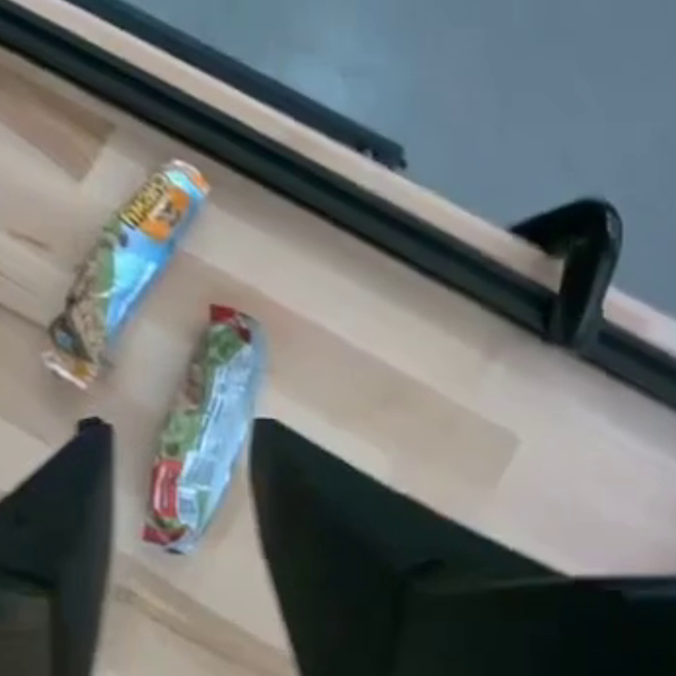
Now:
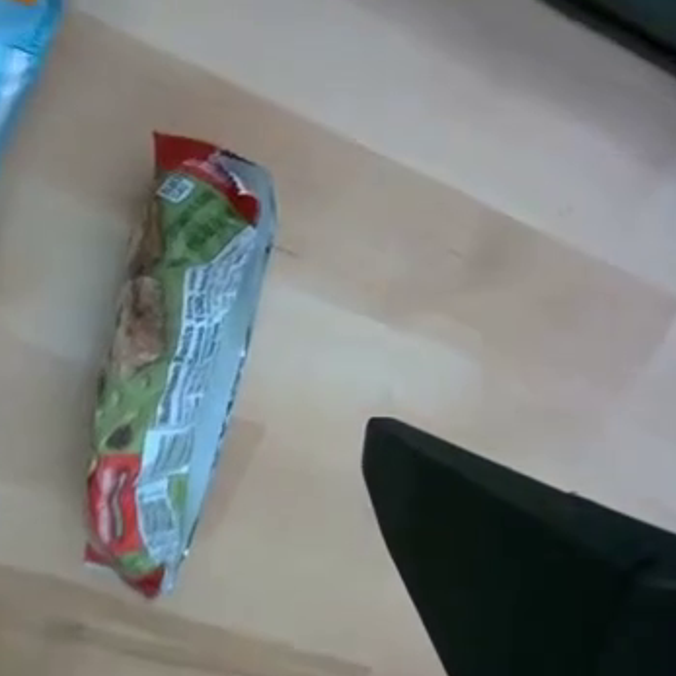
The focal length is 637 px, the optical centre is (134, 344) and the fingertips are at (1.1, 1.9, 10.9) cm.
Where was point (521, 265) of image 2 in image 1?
[412, 402]
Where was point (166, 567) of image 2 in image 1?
[186, 532]
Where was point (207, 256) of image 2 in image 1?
[227, 357]
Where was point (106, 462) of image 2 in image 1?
[163, 462]
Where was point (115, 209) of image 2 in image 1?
[186, 339]
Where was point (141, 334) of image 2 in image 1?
[191, 394]
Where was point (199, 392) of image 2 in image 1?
[219, 439]
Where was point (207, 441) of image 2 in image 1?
[221, 473]
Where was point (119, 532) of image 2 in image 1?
[165, 505]
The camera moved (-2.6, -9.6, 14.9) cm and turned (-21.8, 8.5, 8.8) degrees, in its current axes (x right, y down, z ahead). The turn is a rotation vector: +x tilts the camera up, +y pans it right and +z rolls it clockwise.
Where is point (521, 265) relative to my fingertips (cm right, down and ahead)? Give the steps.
In image 1: (412, 402)
Lens distortion: small
With the camera's turn undone = (412, 402) rotated by (21.8, -8.5, -8.8) degrees = (302, 121)
Shift in x = 302 - 521 = -219 px
Pixels from centre = 302 - 134 = 168 px
Depth = (focal length * move right - pixels from centre * move ahead) / shift = (637 * (-2.6) - 168 * 14.9) / (-219) = (-1656.2 - 2503.2) / (-219) = -4159.4 / (-219) = 19.0 cm
Right of the camera ≈ 11.7 cm
Down from the camera ≈ -2.4 cm
From the fingertips = (right, down, depth) - fingertips = (11.7, -2.4, 19.0) - (1.1, 1.9, 10.9) = (10.6, -4.3, 8.1) cm
Between the fingers? no
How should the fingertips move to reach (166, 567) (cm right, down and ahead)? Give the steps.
In image 1: (186, 532)
Lens distortion: small
With the camera's turn undone = (186, 532) rotated by (21.8, -8.5, -8.8) degrees = (99, 282)
Shift in y = 282 - 567 = -285 px
Pixels from centre = 282 - 344 = -62 px
Depth = (focal length * move down - pixels from centre * move ahead) / shift = (637 * (-9.6) - (-62) * 14.9) / (-285) = (-6115.2 - (-923.8)) / (-285) = -5191.4 / (-285) = 18.2 cm
Right of the camera = (x - centre x) * depth / focal length = (166 - 134) * 18.2 / 637 = 0.9 cm
Down from the camera = (y - centre y) * depth / focal length = (567 - 344) * 18.2 / 637 = 6.4 cm
From the fingertips = (right, down, depth) - fingertips = (0.9, 6.4, 18.2) - (1.1, 1.9, 10.9) = (-0.2, 4.5, 7.3) cm
Between the fingers? no
